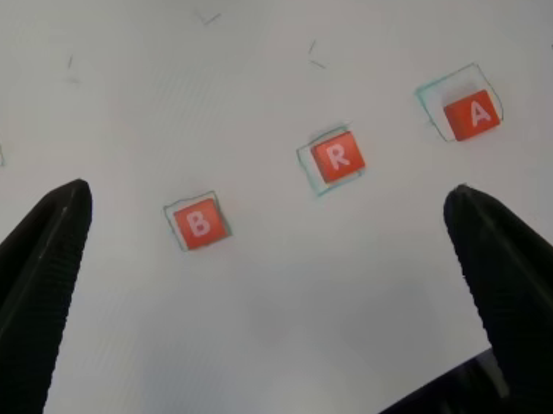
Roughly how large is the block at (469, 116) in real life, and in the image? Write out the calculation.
Physical size ≈ 3.3 cm
Edges: (451, 125), (492, 106)
Apparent size = √((492 - 451)² + (125 - 106)²) = 45 px
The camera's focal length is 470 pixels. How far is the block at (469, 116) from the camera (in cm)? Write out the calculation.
Depth = focal length × physical size / apparent size = 470 × 3.3 / 45 = 34.5 cm
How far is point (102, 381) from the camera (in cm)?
34.5
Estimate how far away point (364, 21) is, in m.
0.368
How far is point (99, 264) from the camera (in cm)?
34.8
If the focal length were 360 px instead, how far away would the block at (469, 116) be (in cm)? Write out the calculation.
Depth = focal length × physical size / apparent size = 360 × 3.3 / 45 = 26.4 cm
